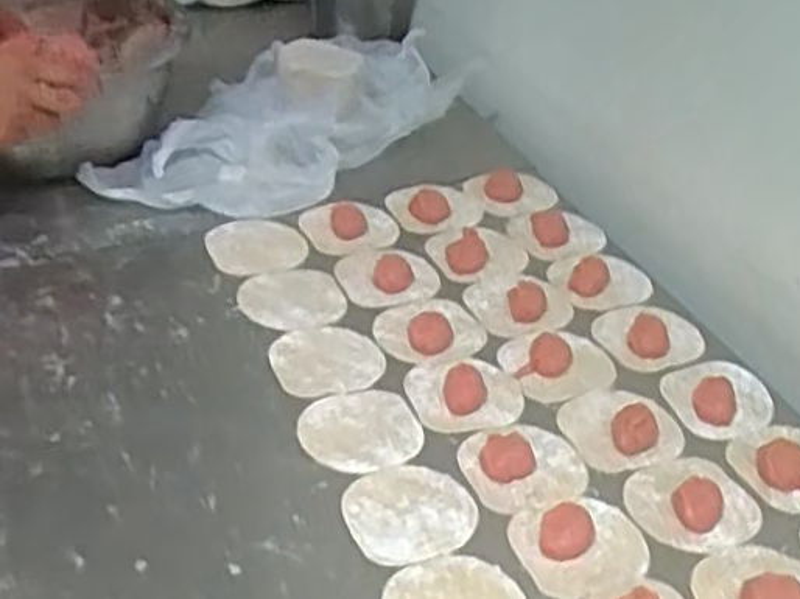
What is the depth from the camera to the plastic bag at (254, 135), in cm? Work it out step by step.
Edges: (77, 175), (479, 63)
Real size parallel to the image plane ≈ 42.8 cm
Size in pixels = sqrt((479 - 77)^2 + (175 - 63)^2) = 417 px
Focal length ≈ 990 px
Depth = focal length * real size / size in pixels = 990 * 42.8 / 417 = 101.6 cm
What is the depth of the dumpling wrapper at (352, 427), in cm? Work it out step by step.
Edges: (300, 445), (418, 421)
Real size parallel to the image plane ≈ 8.7 cm
Size in pixels = sqrt((418 - 300)^2 + (445 - 421)^2) = 120 px
Depth = focal length * real size / size in pixels = 990 * 8.7 / 120 = 71.8 cm
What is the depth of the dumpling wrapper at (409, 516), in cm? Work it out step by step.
Edges: (341, 516), (479, 516)
Real size parallel to the image plane ≈ 9.1 cm
Size in pixels = 479 - 341 = 138 px
Depth = focal length * real size / size in pixels = 990 * 9.1 / 138 = 65.3 cm
